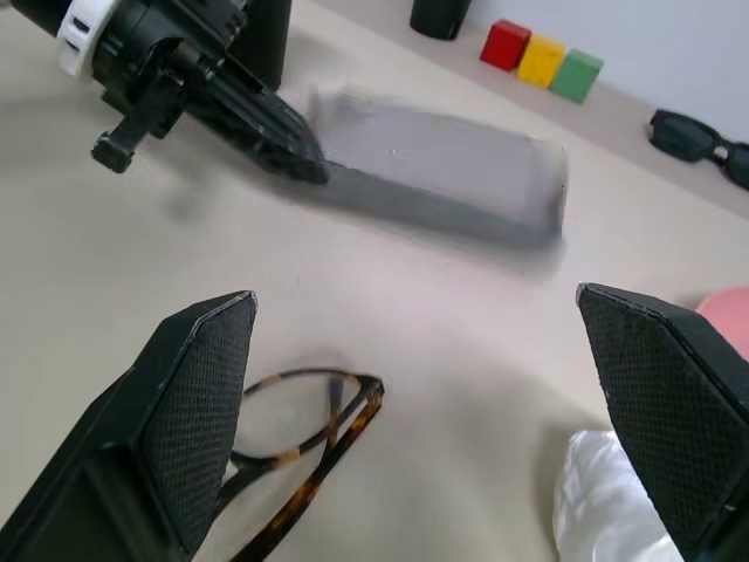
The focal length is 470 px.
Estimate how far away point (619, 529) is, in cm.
14.2
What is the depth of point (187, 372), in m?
0.067
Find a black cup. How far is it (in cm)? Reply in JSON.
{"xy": [435, 18], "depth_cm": 52.2}
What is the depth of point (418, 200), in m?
0.268
